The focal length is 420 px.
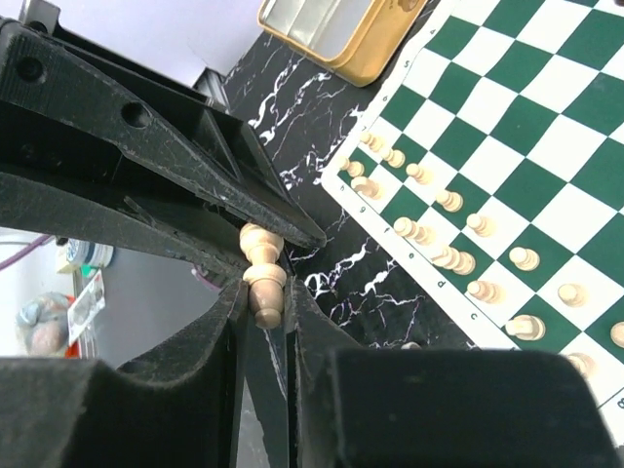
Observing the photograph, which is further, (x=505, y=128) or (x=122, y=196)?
(x=505, y=128)

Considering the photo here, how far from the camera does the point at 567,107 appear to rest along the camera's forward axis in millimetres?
320

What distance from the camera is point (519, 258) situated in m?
0.31

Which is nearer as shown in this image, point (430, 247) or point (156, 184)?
point (156, 184)

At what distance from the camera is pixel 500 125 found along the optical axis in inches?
13.78

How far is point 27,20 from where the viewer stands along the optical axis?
134mm

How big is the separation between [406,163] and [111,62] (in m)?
0.30

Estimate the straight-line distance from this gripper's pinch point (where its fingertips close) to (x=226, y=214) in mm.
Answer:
45

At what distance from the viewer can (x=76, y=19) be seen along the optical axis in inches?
21.42

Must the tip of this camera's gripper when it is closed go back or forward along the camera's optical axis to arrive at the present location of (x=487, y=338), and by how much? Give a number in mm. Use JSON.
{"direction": "forward", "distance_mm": 178}

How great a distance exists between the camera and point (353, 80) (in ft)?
1.45

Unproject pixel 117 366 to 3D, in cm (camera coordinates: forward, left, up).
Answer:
(71.5, 34.0, -23.1)

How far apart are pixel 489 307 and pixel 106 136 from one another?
29.3 centimetres

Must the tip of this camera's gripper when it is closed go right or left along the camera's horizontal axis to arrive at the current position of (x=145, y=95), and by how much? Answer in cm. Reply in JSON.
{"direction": "left", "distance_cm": 4.8}

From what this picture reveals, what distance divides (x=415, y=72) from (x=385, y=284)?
0.675 ft

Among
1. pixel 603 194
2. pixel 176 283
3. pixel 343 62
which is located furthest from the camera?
pixel 176 283

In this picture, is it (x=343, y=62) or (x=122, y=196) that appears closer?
(x=122, y=196)

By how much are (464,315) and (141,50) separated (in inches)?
22.57

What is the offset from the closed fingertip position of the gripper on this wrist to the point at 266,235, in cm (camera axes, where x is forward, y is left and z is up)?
(1.2, 0.1, 1.9)

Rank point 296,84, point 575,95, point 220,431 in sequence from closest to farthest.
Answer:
point 220,431
point 575,95
point 296,84

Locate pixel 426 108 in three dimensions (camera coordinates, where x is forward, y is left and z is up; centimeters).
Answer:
(40.0, -10.6, 11.6)

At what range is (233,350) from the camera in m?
0.10

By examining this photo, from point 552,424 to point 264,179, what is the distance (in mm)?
160

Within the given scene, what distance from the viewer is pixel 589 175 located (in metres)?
0.30

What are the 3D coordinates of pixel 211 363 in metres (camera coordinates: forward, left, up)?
(0.075, 0.018, -0.023)

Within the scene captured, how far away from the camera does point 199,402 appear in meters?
0.06

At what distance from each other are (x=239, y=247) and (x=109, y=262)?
0.75 metres
